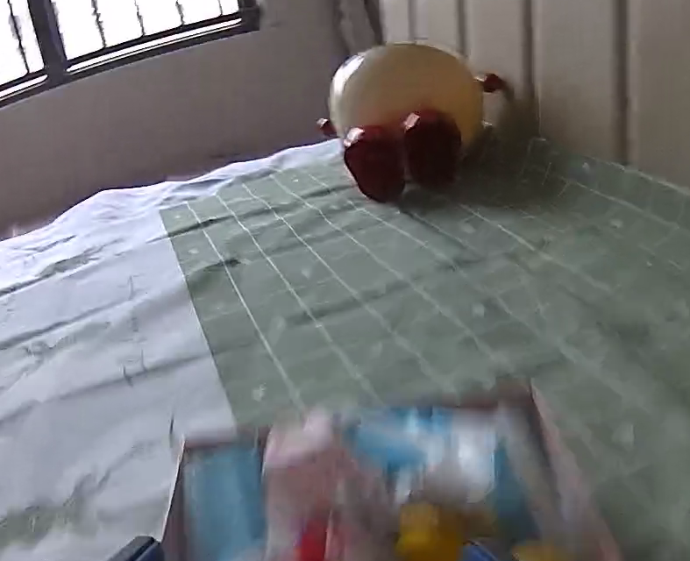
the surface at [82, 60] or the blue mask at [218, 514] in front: the blue mask at [218, 514]
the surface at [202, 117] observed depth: 2.03 m
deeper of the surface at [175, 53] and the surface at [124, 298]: the surface at [175, 53]
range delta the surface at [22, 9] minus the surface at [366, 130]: 0.92 m
